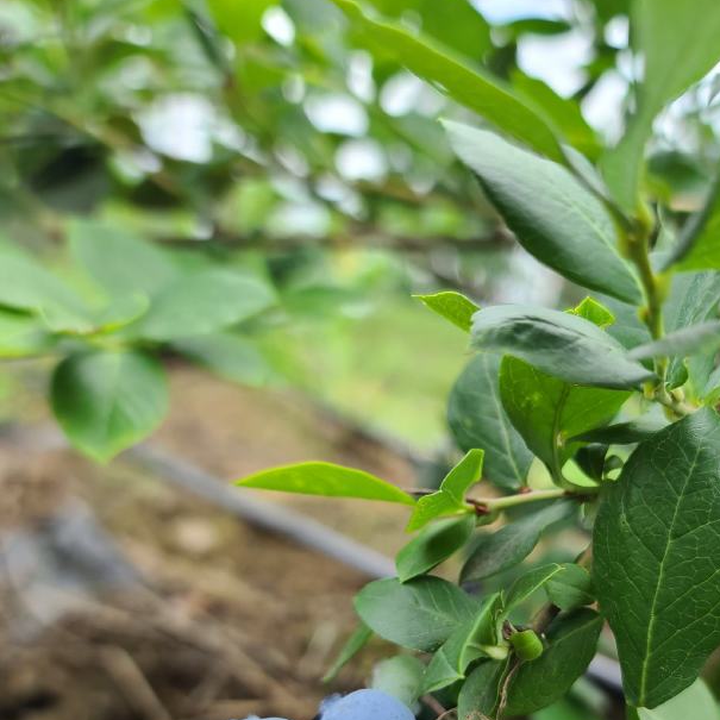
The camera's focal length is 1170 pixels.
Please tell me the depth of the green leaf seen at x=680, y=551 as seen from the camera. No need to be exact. Around 139 mm.
